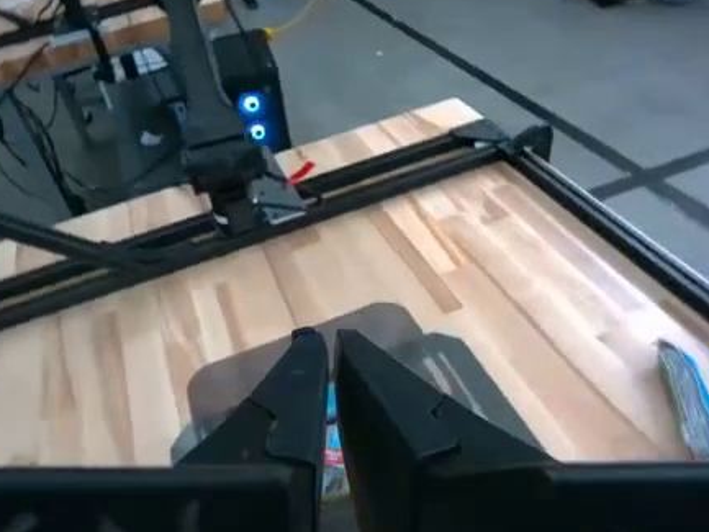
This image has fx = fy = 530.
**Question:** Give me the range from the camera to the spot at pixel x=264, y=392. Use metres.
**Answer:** Roughly 0.08 m.

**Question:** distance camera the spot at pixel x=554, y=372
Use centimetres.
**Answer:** The spot at pixel x=554, y=372 sits about 50 cm away.

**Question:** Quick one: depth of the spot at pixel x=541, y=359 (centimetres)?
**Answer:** Roughly 52 cm.

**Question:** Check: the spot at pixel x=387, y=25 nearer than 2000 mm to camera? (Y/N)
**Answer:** N

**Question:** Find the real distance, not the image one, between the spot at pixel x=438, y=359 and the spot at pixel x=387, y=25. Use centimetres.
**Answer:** Somewhere around 327 cm.

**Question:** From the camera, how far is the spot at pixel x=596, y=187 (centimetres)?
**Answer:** 205 cm or so.

